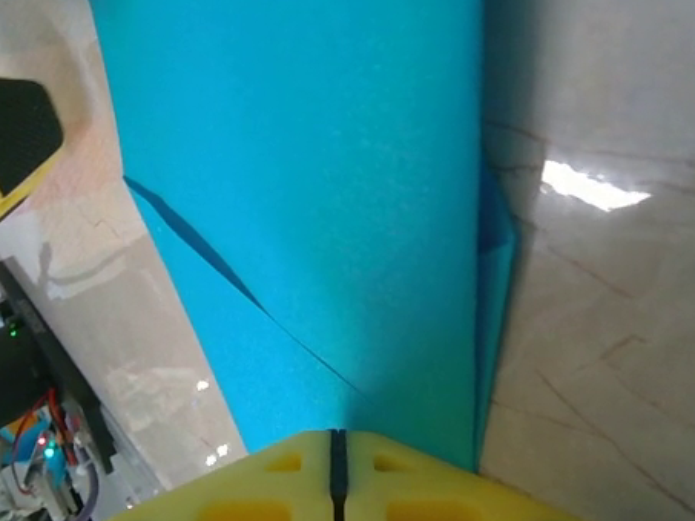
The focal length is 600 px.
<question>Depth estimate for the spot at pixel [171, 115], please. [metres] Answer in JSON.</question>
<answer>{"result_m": 0.10}</answer>
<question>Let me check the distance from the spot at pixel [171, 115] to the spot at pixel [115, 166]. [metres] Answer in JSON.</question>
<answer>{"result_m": 0.04}</answer>
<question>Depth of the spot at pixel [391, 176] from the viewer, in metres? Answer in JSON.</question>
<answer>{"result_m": 0.06}</answer>
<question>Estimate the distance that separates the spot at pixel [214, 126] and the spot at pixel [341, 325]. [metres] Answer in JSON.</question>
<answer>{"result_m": 0.04}</answer>
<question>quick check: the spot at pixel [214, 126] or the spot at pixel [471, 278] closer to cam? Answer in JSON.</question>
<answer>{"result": "spot at pixel [471, 278]"}</answer>
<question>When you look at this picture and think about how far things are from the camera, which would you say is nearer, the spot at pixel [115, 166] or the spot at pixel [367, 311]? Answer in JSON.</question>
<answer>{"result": "spot at pixel [367, 311]"}</answer>
